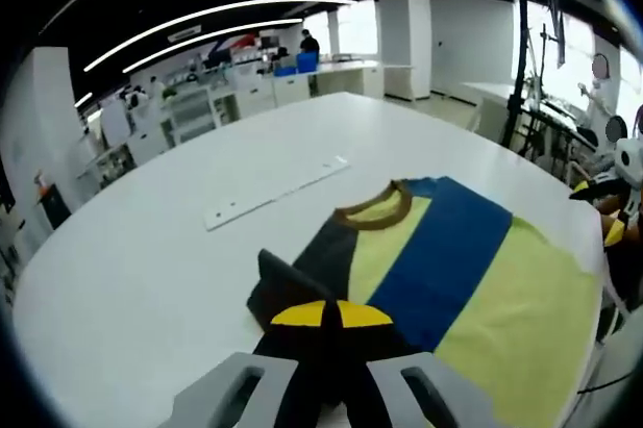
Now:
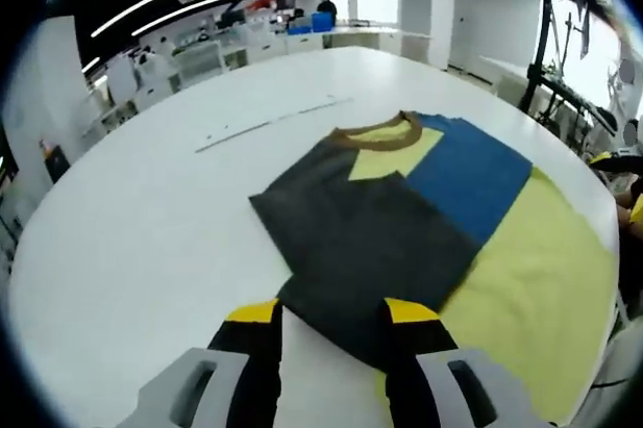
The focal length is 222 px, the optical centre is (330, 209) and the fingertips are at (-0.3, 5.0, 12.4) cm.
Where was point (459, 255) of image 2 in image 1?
[444, 318]
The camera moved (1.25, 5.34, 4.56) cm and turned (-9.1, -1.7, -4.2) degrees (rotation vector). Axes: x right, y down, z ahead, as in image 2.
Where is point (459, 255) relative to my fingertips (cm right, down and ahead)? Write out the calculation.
Match in image 1: (444, 318)
Lens distortion: too large to triangulate
Depth by eye ~ 15.4 cm
Right of the camera ~ 10.3 cm
Down from the camera ~ 3.7 cm
Offset = (right, down, depth) - fingertips = (10.3, 3.7, 15.4) - (-0.3, 5.0, 12.4) = (10.6, -1.3, 3.0) cm
Between the fingers? no
